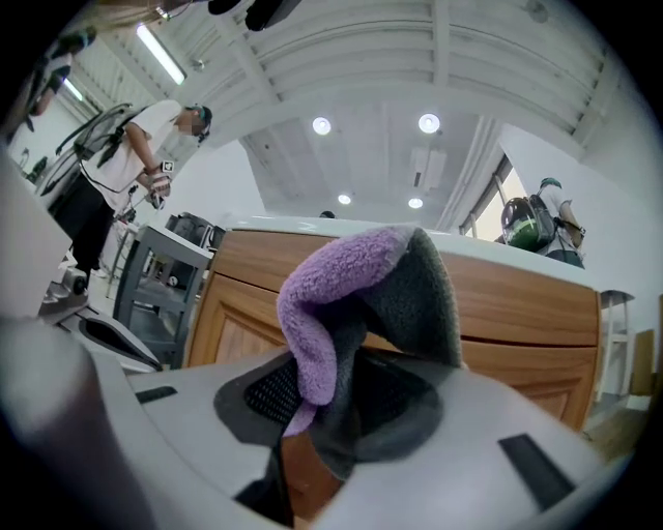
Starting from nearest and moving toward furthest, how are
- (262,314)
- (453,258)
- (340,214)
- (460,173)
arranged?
1. (453,258)
2. (262,314)
3. (460,173)
4. (340,214)

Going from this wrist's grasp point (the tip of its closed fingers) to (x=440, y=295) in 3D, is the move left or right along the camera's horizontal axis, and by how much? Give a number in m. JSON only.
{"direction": "right", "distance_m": 0.055}

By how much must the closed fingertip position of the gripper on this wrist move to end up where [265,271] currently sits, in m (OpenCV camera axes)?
(-0.070, -0.050, 0.070)

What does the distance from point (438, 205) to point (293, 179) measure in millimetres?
5310

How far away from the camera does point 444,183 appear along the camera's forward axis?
3.810 m

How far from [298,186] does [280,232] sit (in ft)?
20.918

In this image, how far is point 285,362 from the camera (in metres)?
0.071

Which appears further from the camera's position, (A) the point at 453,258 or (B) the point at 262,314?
(B) the point at 262,314

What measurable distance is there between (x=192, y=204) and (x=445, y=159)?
607.8 centimetres

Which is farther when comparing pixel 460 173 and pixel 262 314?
pixel 460 173

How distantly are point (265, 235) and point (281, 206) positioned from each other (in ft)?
20.960

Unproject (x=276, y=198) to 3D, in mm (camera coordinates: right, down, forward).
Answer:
(-2119, -2739, 5551)

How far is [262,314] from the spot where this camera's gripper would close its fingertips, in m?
0.087

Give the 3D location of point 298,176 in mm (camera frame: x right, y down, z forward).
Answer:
(-1181, -3404, 5191)

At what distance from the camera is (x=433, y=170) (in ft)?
11.895

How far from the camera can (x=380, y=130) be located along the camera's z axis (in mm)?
3189

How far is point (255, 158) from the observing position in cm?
434.3

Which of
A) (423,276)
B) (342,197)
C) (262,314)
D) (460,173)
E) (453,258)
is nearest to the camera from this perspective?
(423,276)

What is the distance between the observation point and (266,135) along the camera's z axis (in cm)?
380.2

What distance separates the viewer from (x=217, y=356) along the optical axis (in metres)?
0.167

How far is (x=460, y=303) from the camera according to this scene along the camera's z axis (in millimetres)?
109

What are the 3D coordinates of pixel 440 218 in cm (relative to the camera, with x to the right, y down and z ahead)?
(386.0, -177.4, 472.3)

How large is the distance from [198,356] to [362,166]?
5.500 meters

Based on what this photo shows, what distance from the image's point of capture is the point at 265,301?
16.4 cm

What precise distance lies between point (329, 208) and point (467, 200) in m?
4.982

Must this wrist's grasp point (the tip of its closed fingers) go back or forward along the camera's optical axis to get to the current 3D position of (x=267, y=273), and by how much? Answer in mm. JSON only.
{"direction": "forward", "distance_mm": 68}
